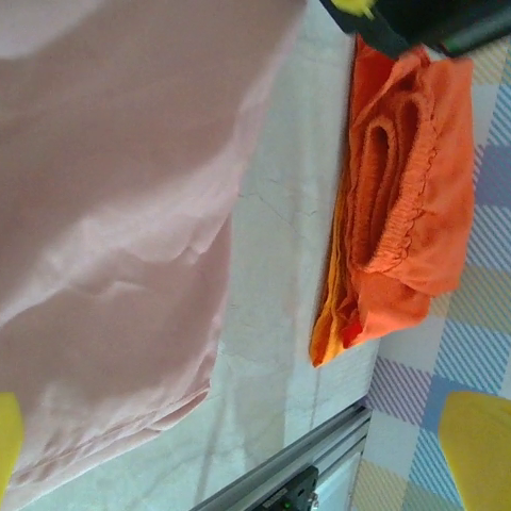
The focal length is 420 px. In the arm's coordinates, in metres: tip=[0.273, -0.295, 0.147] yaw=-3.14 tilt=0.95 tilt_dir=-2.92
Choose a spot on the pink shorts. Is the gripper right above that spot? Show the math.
Pink shorts: at (52, 213)
Spot straight below the gripper: (18, 317)
Error right in the picture: about 0.015 m
Error up in the picture: about 0.034 m
Picture right, in the arm's axes = (cos(yaw), sin(yaw)) = (cos(-3.14), sin(-3.14)) = (-1.000, -0.002)
Picture up, in the arm's axes = (-sin(yaw), cos(yaw)) = (0.002, -1.000)
Move = error right * picture right + error up * picture up = 0.015 * (-1.000, -0.002) + 0.034 * (0.002, -1.000) = (-0.015, -0.034) m
Goal = tip + move = (0.273, -0.295) + (-0.015, -0.034) = (0.258, -0.329) m
Distance to move = sqrt((-0.015)^2 + (-0.034)^2) = 0.037 m
Lined up (within 0.02 m)? 0.037 >= 0.02, so no
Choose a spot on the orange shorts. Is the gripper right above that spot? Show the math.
Orange shorts: at (410, 180)
Spot straight below the gripper: (18, 317)
Error right in the picture: about 0.346 m
Error up in the picture: about 0.020 m
Picture right, in the arm's axes = (cos(yaw), sin(yaw)) = (cos(-3.14), sin(-3.14)) = (-1.000, -0.002)
Picture up, in the arm's axes = (-sin(yaw), cos(yaw)) = (0.002, -1.000)
Move = error right * picture right + error up * picture up = 0.346 * (-1.000, -0.002) + 0.020 * (0.002, -1.000) = (-0.346, -0.021) m
Goal = tip + move = (0.273, -0.295) + (-0.346, -0.021) = (-0.073, -0.316) m
Distance to move = sqrt((-0.346)^2 + (-0.021)^2) = 0.347 m
Lined up (within 0.02 m)? 0.347 >= 0.02, so no
